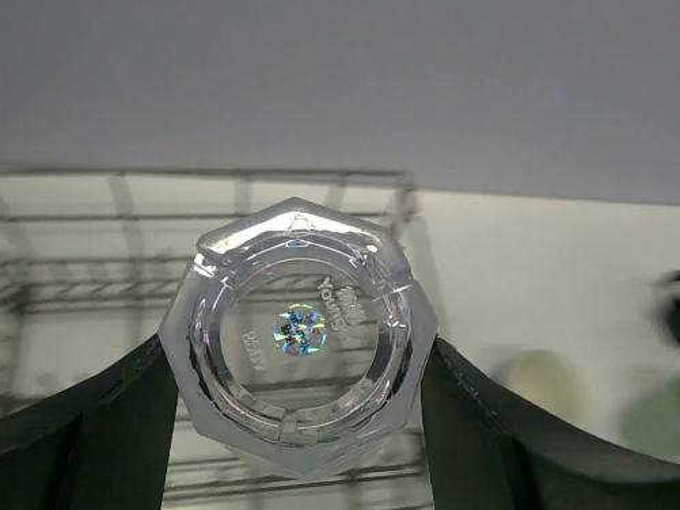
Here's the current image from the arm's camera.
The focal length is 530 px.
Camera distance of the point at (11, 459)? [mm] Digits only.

64

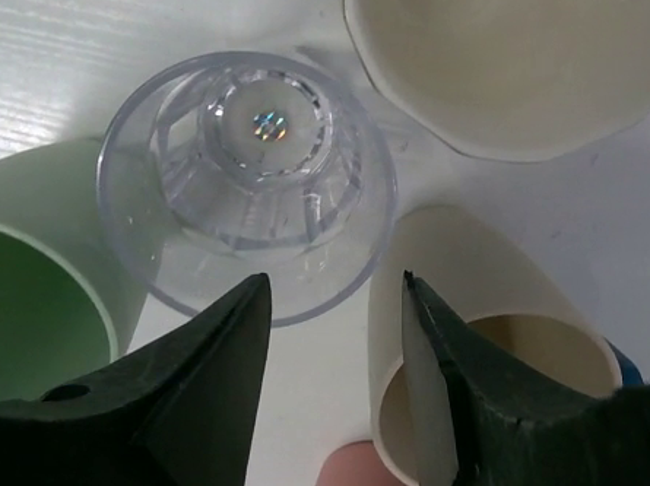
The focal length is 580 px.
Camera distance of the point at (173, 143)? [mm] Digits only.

213

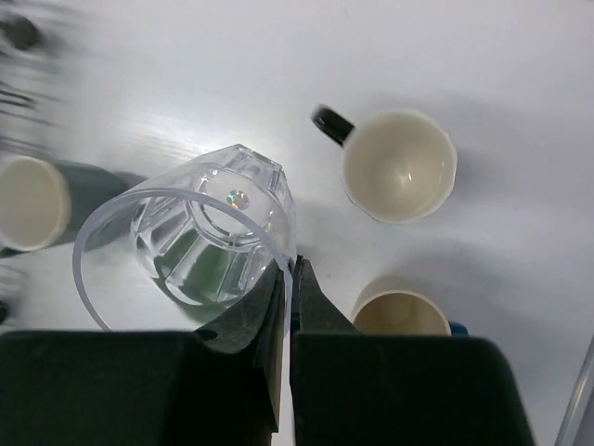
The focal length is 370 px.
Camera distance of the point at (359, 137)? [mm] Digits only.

278

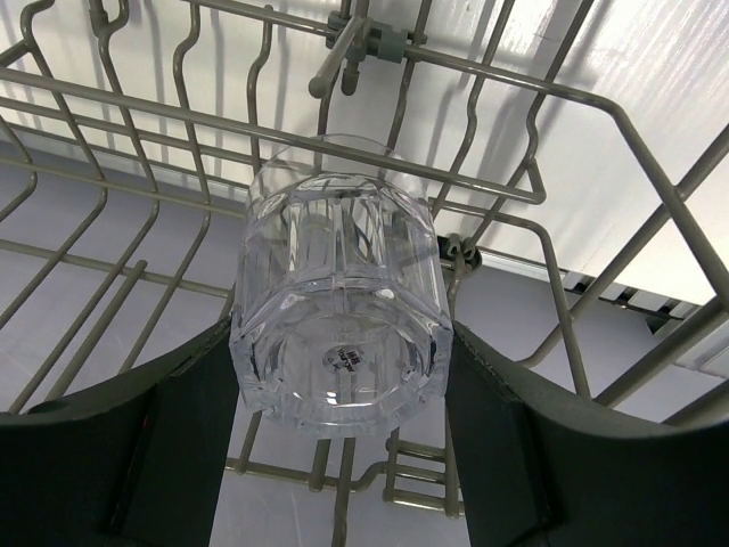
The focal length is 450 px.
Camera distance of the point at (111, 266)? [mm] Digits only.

218

